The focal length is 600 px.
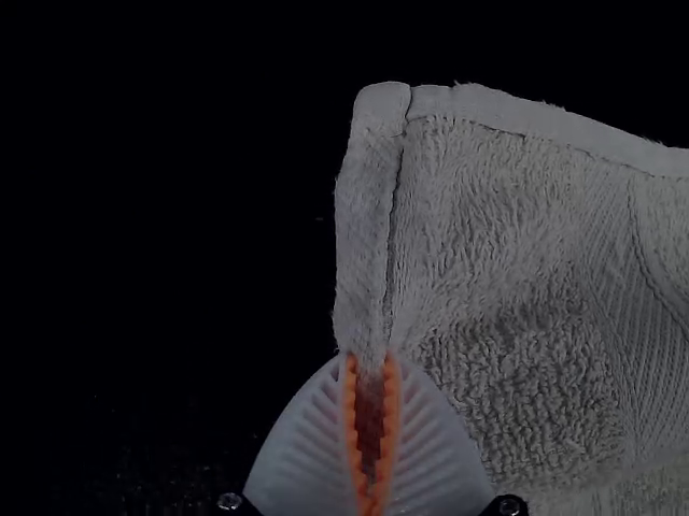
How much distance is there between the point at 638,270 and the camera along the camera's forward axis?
0.169m

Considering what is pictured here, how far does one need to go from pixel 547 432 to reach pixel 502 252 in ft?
0.171

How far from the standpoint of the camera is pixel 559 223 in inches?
6.58

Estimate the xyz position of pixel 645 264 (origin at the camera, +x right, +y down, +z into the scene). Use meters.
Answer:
(0.085, -0.001, 0.169)

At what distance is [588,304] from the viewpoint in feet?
0.536

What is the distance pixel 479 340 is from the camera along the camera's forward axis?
0.155 metres

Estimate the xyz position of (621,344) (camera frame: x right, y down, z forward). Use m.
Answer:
(0.073, 0.023, 0.162)

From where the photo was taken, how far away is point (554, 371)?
15.6cm

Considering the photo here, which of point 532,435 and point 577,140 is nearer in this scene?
point 532,435

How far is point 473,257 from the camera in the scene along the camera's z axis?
6.27 inches

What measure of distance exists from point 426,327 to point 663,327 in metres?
0.078

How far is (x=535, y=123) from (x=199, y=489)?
164 millimetres

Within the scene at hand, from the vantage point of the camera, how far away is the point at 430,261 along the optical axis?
6.14 inches

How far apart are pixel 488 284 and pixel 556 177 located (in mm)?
41

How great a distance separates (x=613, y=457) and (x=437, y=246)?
0.264ft

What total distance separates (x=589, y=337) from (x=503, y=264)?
34 mm

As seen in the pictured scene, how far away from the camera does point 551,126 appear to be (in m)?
0.176

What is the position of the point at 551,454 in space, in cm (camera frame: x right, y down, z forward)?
(4.9, 5.1, 15.0)

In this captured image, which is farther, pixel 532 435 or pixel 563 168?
pixel 563 168

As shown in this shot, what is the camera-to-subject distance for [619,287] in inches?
6.55
